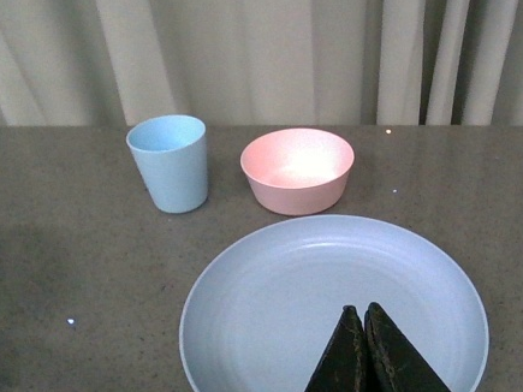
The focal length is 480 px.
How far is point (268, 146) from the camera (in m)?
0.548
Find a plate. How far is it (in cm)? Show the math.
Pixel: (262, 309)
Endpoints: (182, 356), (474, 289)
Span in the image = sqrt((474 - 182)**2 + (356 - 289)**2) = 300 px
Actual span ~ 22.0 cm
Distance = focal length * actual span / span in the image = 480 * 22.0 / 300 = 35.2 cm
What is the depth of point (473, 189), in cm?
54.0
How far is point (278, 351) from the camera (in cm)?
35.7
